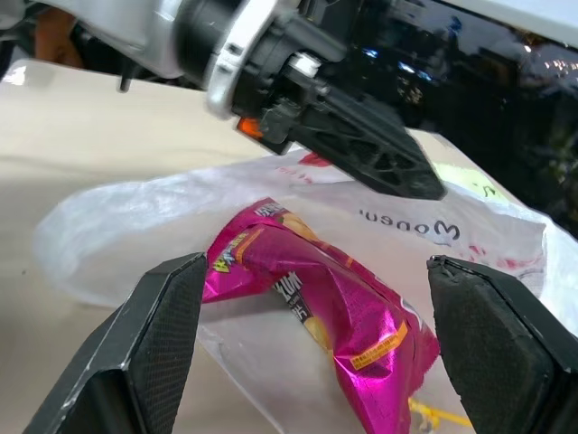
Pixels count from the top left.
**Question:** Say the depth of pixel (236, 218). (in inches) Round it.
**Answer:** 9

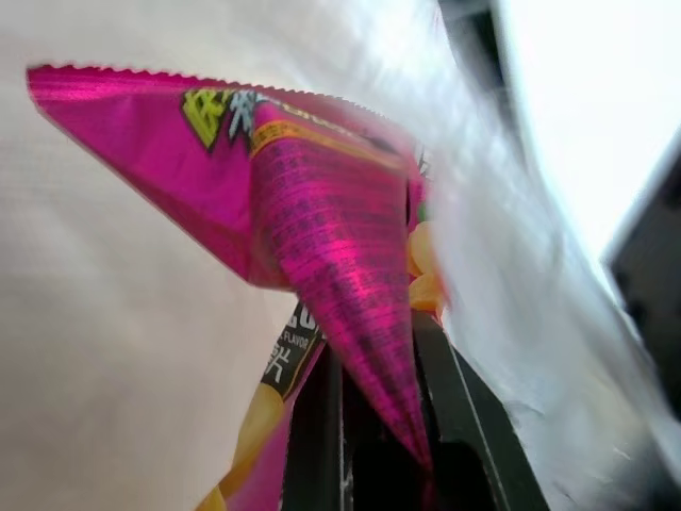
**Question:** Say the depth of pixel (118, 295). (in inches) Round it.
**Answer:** 6

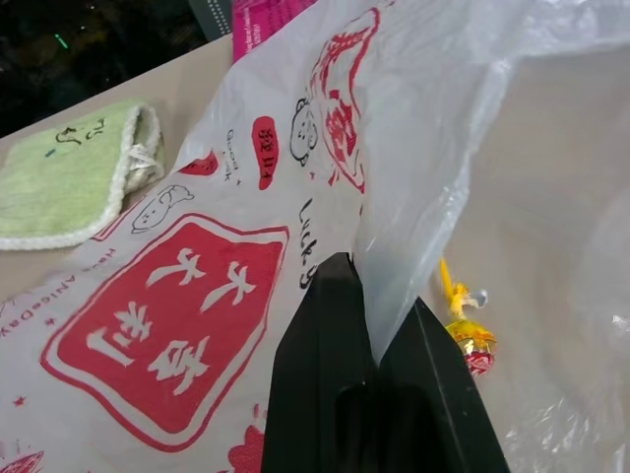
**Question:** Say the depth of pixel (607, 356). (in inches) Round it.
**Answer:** 6

